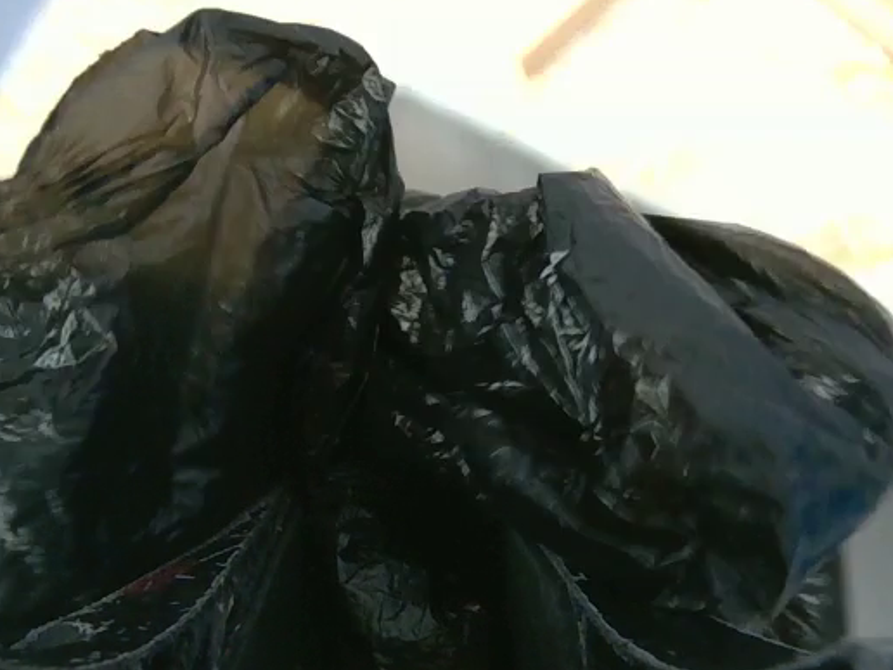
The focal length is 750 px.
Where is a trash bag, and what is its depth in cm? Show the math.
Location: (646, 388)
Edges: (391, 306), (887, 488)
Span in pixels = √((887 - 391)² + (488 - 306)²) = 528 px
True span ≈ 7.7 cm
Depth = focal length · true span / span in pixels = 750 · 7.7 / 528 = 10.9 cm
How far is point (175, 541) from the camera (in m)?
0.11
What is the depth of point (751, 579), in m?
0.10
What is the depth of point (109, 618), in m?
0.08
